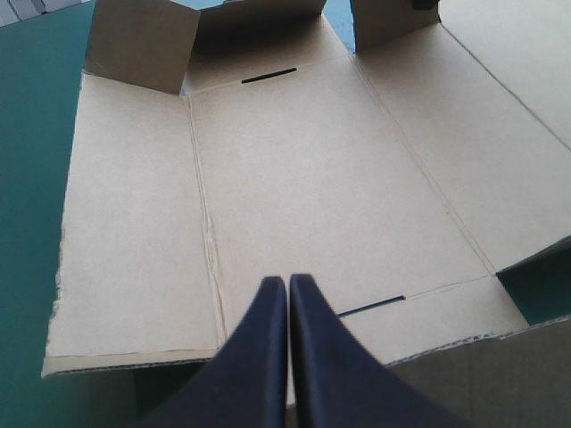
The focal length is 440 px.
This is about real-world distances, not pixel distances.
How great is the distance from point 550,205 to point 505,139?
2.78 inches

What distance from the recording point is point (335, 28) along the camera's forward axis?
0.507 meters

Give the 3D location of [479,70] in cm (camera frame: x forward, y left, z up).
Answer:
(42.5, -18.8, 11.6)

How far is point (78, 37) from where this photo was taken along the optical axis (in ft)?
1.893

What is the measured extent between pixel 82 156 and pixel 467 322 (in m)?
0.292

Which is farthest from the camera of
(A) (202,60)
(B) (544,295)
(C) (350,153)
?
(A) (202,60)

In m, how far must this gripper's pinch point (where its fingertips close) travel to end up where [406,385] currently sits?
0.054

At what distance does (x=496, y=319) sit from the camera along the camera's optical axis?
271 mm

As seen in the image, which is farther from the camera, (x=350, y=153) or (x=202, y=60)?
(x=202, y=60)

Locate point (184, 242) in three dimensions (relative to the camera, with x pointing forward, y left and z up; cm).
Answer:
(32.9, 7.3, -3.8)

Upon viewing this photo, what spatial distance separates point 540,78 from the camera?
0.409 meters

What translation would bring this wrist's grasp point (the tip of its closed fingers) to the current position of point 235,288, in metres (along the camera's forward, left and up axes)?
(0.184, 0.034, -0.035)

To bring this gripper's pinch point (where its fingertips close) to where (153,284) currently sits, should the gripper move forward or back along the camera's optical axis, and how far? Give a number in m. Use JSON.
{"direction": "forward", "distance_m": 0.172}

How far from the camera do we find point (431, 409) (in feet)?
0.200

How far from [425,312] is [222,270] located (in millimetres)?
138

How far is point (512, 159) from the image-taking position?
0.351 meters

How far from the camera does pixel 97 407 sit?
0.267 meters

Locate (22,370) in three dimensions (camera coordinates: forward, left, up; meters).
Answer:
(0.286, 0.167, -0.115)

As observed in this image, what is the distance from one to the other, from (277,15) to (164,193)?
0.269m

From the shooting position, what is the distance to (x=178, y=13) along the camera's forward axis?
0.417 metres

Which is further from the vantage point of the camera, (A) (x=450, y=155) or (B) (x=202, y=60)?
(B) (x=202, y=60)

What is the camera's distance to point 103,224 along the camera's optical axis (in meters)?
0.305

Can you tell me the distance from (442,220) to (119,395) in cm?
24.4

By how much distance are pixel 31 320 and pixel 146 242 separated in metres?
0.094

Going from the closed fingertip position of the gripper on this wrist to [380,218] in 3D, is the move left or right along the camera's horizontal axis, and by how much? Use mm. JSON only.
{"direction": "right", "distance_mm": 71}

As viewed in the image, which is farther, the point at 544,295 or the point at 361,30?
the point at 361,30

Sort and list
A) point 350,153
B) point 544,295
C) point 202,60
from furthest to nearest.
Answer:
point 202,60
point 350,153
point 544,295
